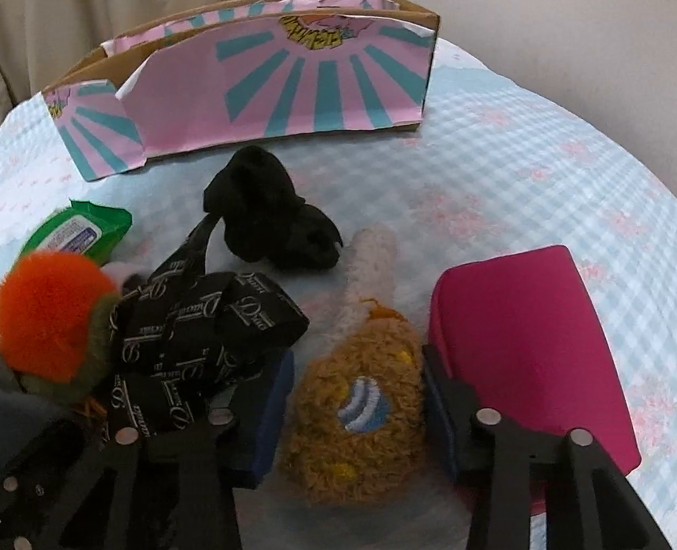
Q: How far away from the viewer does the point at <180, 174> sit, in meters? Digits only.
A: 0.217
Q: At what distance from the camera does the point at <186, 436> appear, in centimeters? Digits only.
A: 6.9
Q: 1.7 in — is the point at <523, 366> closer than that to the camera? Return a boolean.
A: false
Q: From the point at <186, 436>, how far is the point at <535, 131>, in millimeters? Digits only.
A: 349
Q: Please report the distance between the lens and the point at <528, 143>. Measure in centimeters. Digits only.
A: 23.8
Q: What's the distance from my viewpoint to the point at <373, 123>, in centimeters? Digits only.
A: 22.6
